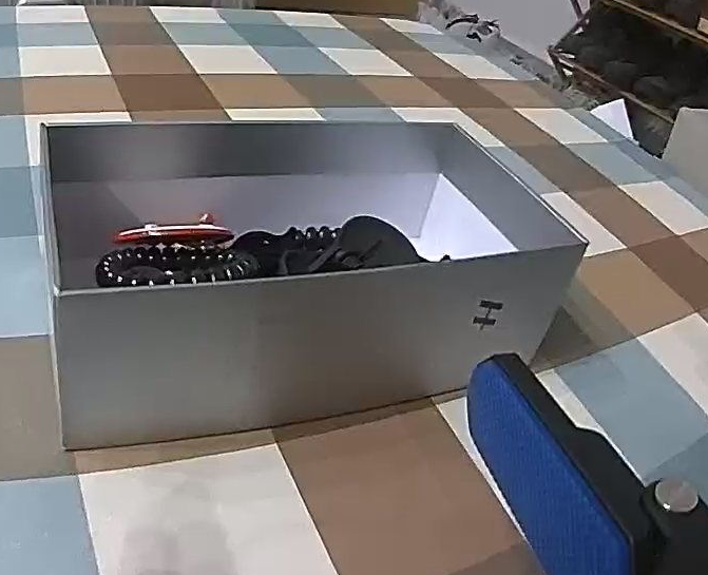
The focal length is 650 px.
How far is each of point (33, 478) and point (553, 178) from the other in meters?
0.374

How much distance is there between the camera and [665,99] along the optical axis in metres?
1.439

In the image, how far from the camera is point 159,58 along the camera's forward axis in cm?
45.6

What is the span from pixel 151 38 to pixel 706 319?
46.3cm

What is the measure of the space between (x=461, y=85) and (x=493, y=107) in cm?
4.3

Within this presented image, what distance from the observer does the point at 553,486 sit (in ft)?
0.304

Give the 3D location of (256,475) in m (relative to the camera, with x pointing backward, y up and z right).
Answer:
(-0.199, -0.060, -0.028)

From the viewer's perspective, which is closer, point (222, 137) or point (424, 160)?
point (222, 137)

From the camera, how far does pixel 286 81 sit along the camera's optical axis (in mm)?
470

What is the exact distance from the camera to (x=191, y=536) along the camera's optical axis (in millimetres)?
176

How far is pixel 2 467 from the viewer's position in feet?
0.562

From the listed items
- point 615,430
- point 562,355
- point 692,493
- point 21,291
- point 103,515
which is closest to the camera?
point 692,493

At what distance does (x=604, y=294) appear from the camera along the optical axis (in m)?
0.332

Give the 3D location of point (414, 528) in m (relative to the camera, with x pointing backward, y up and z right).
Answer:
(-0.198, -0.076, 0.022)

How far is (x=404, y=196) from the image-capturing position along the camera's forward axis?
30.5 cm

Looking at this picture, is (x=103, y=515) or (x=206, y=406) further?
(x=206, y=406)

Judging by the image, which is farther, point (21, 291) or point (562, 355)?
point (562, 355)

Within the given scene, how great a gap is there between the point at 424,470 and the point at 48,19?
19.28 inches

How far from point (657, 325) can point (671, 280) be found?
0.057 meters

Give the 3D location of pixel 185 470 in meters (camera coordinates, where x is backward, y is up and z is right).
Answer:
(-0.193, -0.058, -0.050)

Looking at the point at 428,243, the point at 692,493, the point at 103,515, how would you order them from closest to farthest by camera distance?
the point at 692,493 < the point at 103,515 < the point at 428,243

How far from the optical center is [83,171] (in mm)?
226

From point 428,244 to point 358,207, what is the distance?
43 millimetres
